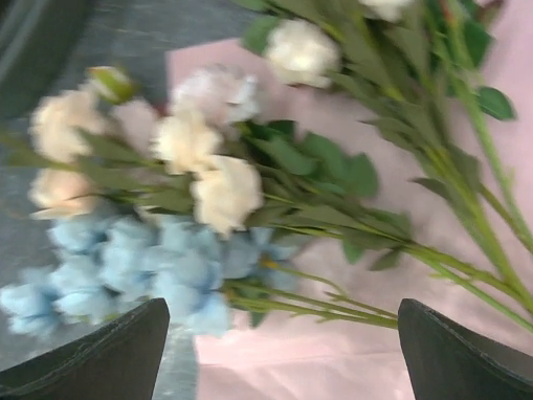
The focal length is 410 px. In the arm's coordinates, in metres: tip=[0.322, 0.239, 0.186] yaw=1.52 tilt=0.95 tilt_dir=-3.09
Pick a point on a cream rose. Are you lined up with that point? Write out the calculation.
Cream rose: pixel (302, 54)
Spot straight below the gripper: (313, 295)
Error right in the picture ≈ 0.000 m
Error up in the picture ≈ 0.151 m
Picture right, in the arm's axes = (cos(yaw), sin(yaw)) = (cos(1.52), sin(1.52)) = (0.051, 0.999)
Picture up, in the arm's axes = (-sin(yaw), cos(yaw)) = (-0.999, 0.051)
Move = error right × picture right + error up × picture up = 0.000 × (0.051, 0.999) + 0.151 × (-0.999, 0.051) = (-0.151, 0.008) m
New position = tip + move = (0.322, 0.239) + (-0.151, 0.008) = (0.171, 0.247) m
Length of the move = √((-0.151)² + 0.008²) = 0.151 m
Lined up (within 0.02 m)? 0.151 ≥ 0.02, so no
